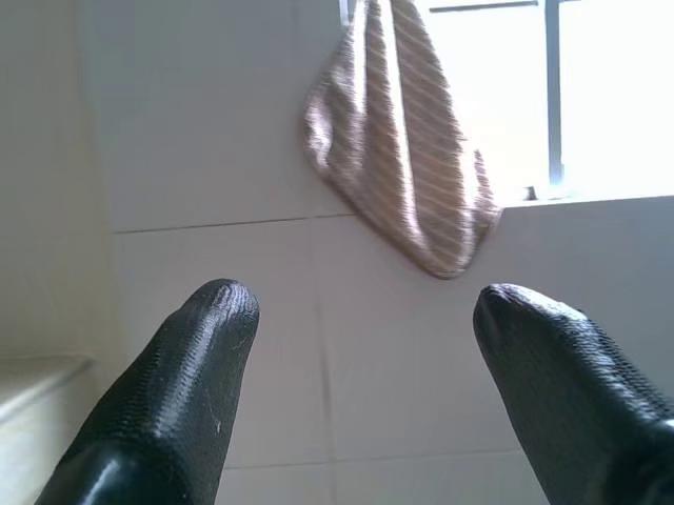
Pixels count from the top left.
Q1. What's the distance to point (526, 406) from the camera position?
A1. Its depth is about 8.0 cm.

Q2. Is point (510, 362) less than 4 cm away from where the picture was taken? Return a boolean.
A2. false

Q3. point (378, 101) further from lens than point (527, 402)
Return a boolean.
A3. true

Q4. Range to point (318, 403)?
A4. That's 40.8 cm.

